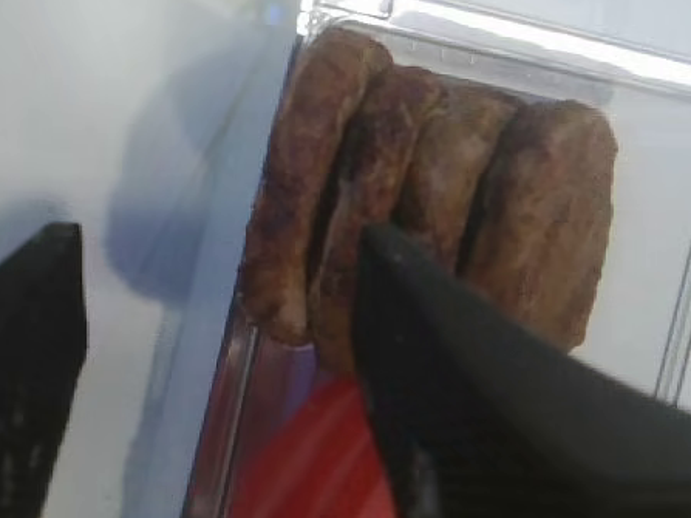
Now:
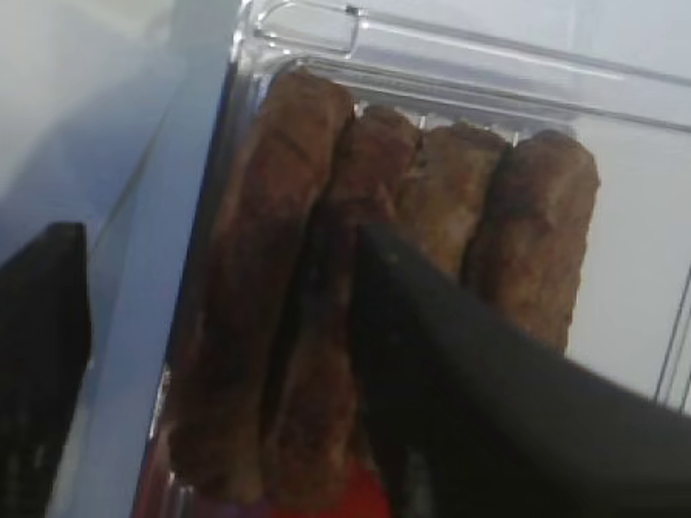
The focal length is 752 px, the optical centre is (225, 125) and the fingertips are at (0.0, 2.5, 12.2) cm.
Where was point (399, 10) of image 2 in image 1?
out of view
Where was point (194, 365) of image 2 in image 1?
[256, 214]
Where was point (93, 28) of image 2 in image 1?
[197, 10]
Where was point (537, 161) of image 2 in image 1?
[545, 113]
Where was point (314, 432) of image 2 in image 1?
[344, 277]
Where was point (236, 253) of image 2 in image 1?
[288, 134]
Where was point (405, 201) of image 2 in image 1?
[429, 131]
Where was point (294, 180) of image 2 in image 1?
[334, 88]
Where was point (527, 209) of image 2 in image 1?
[533, 143]
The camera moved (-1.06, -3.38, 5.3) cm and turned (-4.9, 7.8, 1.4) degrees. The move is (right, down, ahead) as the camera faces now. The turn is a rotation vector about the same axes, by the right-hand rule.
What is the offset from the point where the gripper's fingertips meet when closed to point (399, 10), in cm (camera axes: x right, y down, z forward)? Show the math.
Same point in image 1: out of view, so can't triangulate
Estimated depth ≈ 21.1 cm
Right of the camera = (x - centre x) × depth / focal length = (399 - 225) × 21.1 / 752 = 4.9 cm
Down from the camera = (y - centre y) × depth / focal length = (10 - 125) × 21.1 / 752 = -3.2 cm
Offset = (right, down, depth) - fingertips = (4.9, -3.2, 21.1) - (0.0, 2.5, 12.2) = (4.9, -5.7, 8.9) cm
Between the fingers? no
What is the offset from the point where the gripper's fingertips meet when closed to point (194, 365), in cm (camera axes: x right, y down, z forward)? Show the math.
Same point in image 1: (256, 214)
Lens distortion: small
With the camera's turn undone = (256, 214) rotated by (4.9, -7.8, -1.4) degrees = (155, 150)
Disparity in y = 150 - 365 = -215 px
Pixels from centre = 150 - 125 = 25 px
Depth = (focal length × move down - pixels from centre × move ahead) / disparity = (752 × (-3.38) - 25 × 5.3) / (-215) = (-2541.76 - 132.5) / (-215) = -2674.26 / (-215) = 12.4 cm
Right of the camera = (x - centre x) × depth / focal length = (194 - 225) × 12.4 / 752 = -0.5 cm
Down from the camera = (y - centre y) × depth / focal length = (365 - 125) × 12.4 / 752 = 4.0 cm
Offset = (right, down, depth) - fingertips = (-0.5, 4.0, 12.4) - (0.0, 2.5, 12.2) = (-0.5, 1.5, 0.2) cm
Between the fingers? maybe
